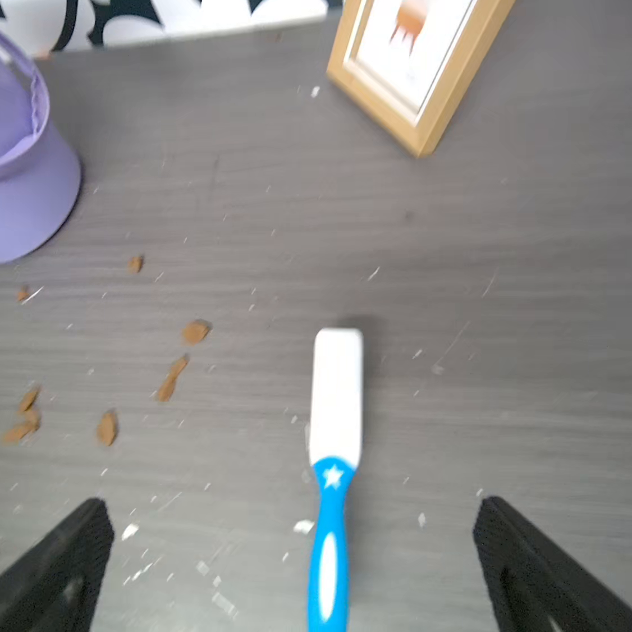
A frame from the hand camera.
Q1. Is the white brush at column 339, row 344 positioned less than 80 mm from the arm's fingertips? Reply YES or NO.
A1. NO

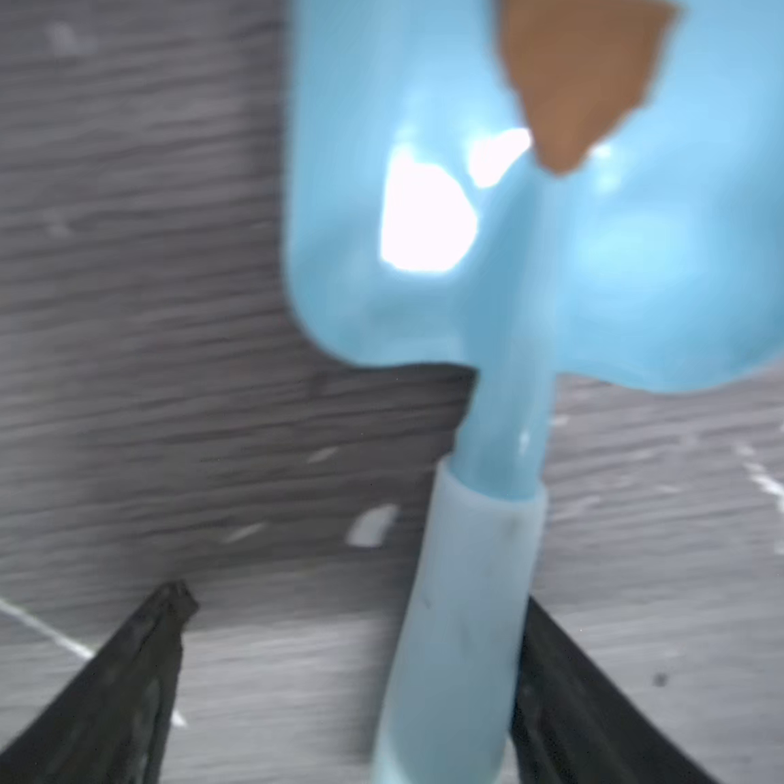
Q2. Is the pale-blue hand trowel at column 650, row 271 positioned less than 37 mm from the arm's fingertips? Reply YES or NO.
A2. NO

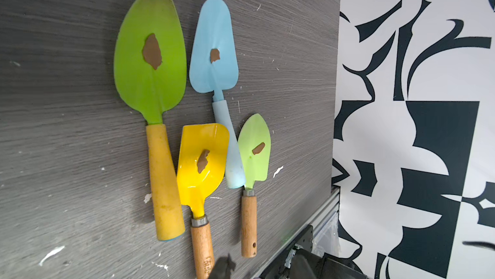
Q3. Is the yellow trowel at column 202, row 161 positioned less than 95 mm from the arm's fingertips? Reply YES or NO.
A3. NO

